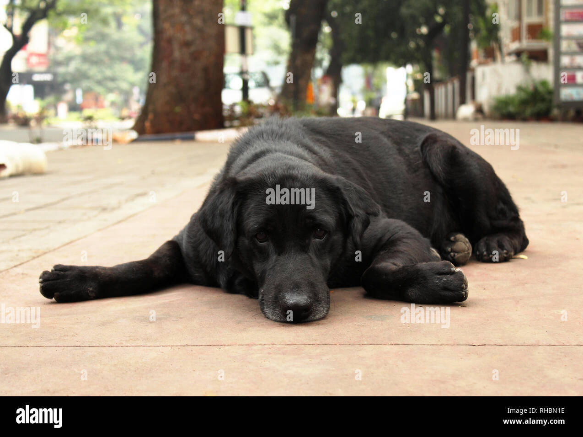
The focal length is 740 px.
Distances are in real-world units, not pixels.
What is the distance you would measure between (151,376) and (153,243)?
9.61ft

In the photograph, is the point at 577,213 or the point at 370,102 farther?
the point at 370,102

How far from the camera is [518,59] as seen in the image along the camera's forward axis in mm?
36924

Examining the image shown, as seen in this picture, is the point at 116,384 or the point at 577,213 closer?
the point at 116,384

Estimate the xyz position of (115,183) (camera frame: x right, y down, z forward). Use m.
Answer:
(-2.28, -0.45, 9.53)

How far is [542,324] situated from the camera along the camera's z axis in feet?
10.4

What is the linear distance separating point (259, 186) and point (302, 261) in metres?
0.46

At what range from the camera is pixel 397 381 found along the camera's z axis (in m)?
2.48

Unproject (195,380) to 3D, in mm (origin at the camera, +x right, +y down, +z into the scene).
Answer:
(-332, 561, 2550)

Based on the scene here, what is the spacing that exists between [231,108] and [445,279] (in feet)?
54.0

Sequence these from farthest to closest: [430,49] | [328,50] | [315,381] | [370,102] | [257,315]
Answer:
[370,102] → [328,50] → [430,49] → [257,315] → [315,381]

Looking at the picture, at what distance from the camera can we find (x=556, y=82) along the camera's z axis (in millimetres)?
22810

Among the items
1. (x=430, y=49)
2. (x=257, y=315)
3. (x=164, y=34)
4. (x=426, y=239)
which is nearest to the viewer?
(x=257, y=315)

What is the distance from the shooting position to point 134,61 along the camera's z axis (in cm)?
7741

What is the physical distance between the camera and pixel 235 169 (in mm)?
4183

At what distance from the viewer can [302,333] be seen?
3.15 m

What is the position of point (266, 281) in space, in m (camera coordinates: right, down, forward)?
(-0.12, 0.29, 3.44)

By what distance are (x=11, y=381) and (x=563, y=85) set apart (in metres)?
22.6

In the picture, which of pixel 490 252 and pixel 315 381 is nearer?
pixel 315 381

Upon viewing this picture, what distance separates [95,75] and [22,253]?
67178 mm

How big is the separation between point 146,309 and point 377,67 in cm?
5189

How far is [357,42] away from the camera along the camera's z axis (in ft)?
140

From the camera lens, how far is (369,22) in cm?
4213
